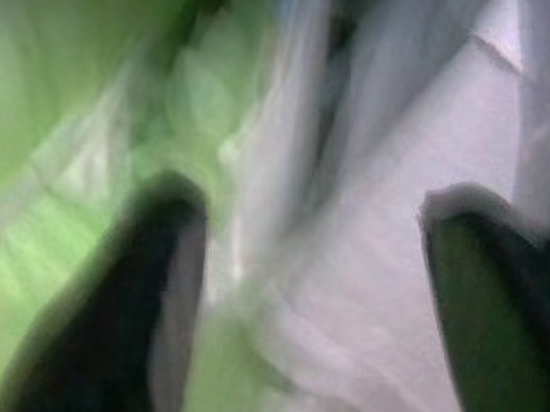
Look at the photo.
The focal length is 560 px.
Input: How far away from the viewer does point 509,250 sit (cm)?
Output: About 7.5cm
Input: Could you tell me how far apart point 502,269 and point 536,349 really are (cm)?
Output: About 1.2cm
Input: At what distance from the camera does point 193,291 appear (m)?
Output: About 0.089m
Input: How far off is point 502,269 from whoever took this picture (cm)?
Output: About 7.3cm
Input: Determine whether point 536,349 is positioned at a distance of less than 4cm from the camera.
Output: No
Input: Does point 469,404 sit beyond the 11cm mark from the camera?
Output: No
